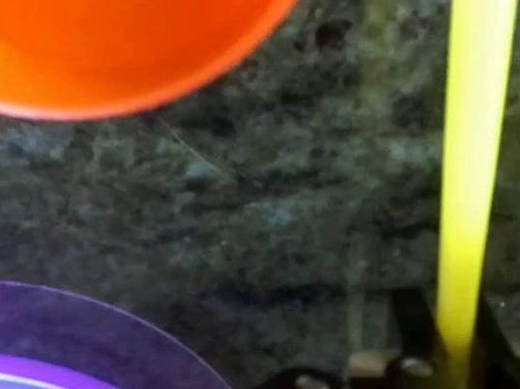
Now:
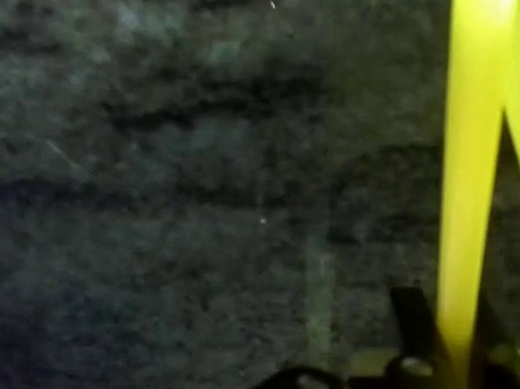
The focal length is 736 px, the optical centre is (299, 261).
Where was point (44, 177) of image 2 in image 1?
[324, 281]
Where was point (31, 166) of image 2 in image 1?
[314, 273]
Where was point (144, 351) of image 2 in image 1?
out of view
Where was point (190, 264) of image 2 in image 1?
hidden
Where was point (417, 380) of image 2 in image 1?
on the gripper
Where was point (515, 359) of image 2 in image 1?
on the gripper
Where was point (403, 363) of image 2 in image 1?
on the gripper
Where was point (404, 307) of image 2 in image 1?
on the gripper
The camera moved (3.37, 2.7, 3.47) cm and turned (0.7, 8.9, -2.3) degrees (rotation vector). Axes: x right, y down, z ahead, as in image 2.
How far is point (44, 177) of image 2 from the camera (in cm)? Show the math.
Same point in image 1: (324, 281)
Lens distortion: small
Corrected for the turn = (324, 281) rotated by (-0.7, -8.9, 2.3) degrees = (208, 289)
Disparity in x = 208 - 44 = 164 px
Pixels from centre = 208 - 299 = -91 px
Depth = (focal length * move right - pixels from centre * move ahead) / disparity = (736 * 3.37 - (-91) * 3.47) / 164 = (2480.32 - (-315.77)) / 164 = 2796.09 / 164 = 17.0 cm
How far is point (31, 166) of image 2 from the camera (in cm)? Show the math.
Same point in image 1: (314, 273)
Lens distortion: small
Corrected for the turn = (314, 273) rotated by (-0.7, -8.9, 2.3) degrees = (198, 280)
Disparity in x = 198 - 31 = 167 px
Pixels from centre = 198 - 299 = -101 px
Depth = (focal length * move right - pixels from centre * move ahead) / disparity = (736 * 3.37 - (-101) * 3.47) / 167 = (2480.32 - (-350.47)) / 167 = 2830.79 / 167 = 17.0 cm
